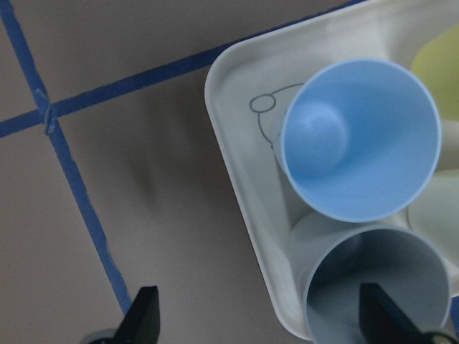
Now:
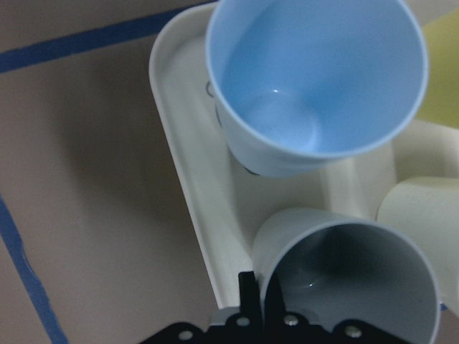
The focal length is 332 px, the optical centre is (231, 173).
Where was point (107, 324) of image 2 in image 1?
[175, 309]
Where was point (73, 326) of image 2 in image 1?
hidden
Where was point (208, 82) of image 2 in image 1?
[251, 100]
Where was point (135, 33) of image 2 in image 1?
[191, 66]
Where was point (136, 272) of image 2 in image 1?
[197, 264]
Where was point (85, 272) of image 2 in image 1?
[156, 264]
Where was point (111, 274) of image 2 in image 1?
[177, 266]
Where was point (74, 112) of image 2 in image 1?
[145, 132]
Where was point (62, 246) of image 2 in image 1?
[137, 242]
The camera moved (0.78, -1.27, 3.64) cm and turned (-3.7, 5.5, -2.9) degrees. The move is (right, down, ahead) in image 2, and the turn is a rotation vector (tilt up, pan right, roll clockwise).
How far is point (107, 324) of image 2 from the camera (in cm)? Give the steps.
Same point in image 1: (175, 309)
Lens distortion: small
Corrected for the turn = (175, 309) rotated by (3.7, -5.5, 2.9) degrees = (137, 283)
Disparity in y = 283 - 324 = -41 px
Pixels from centre = 283 - 173 = 110 px
Depth = (focal length * move down - pixels from centre * move ahead) / disparity = (332 * (-1.27) - 110 * 3.64) / (-41) = (-421.64 - 400.4) / (-41) = -822.04 / (-41) = 20.0 cm
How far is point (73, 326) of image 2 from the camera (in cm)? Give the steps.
Same point in image 1: hidden, so can't triangulate
Depth by eye ≈ 20.4 cm
